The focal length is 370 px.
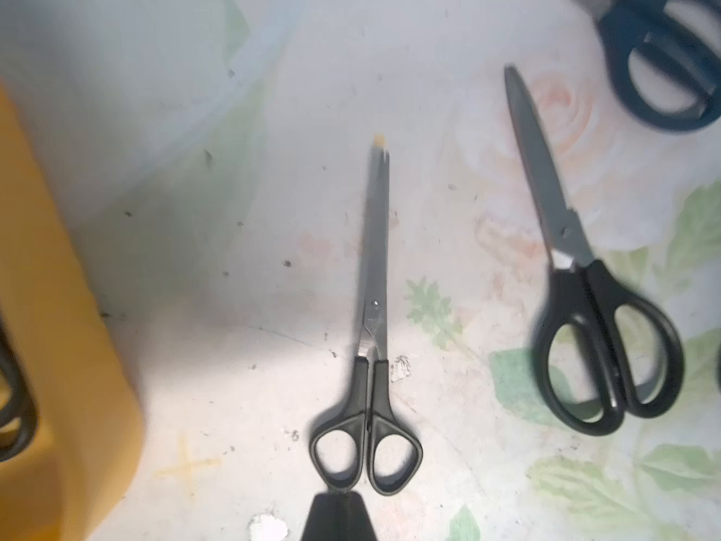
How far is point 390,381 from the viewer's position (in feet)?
0.579

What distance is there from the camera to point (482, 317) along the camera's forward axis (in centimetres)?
18.0

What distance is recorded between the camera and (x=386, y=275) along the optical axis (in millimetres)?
178

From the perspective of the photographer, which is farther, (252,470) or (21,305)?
(252,470)

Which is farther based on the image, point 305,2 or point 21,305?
point 305,2

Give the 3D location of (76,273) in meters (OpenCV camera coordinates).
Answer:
(-0.129, 0.001, 0.158)

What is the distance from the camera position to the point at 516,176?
0.604 ft

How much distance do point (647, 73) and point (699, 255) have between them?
3.39 inches

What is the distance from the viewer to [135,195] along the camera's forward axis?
171mm

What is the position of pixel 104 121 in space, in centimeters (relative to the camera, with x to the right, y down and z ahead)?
(-12.4, -6.7, 17.1)

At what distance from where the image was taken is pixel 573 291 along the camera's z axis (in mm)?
178

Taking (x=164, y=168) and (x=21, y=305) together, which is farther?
(x=164, y=168)

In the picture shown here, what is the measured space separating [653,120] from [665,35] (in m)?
0.037

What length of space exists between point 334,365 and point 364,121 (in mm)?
111

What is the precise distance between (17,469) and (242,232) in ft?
0.492

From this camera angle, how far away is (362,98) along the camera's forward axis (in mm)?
180

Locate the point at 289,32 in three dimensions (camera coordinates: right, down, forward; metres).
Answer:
(-0.035, -0.107, 0.179)

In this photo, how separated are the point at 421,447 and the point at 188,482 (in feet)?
0.368

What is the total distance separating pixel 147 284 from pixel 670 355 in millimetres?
249

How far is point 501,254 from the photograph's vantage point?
0.182 metres

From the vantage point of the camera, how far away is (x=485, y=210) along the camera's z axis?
0.182m
